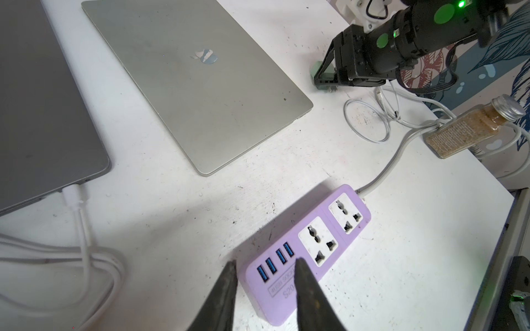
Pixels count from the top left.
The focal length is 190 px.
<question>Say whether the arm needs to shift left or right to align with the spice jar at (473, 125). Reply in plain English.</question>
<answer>In this image, the spice jar at (473, 125) sits on the gripper's right.</answer>
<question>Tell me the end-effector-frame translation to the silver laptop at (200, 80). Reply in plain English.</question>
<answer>The fingertips will meet the silver laptop at (200, 80) after a gripper-frame move of 0.087 m left, 0.067 m up and 0.214 m forward.</answer>
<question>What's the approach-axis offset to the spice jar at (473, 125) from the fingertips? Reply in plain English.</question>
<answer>Moving straight along its axis, the tool tip reaches the level of the spice jar at (473, 125) after 0.237 m.</answer>
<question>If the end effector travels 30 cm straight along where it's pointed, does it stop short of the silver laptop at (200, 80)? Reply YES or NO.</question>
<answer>NO</answer>
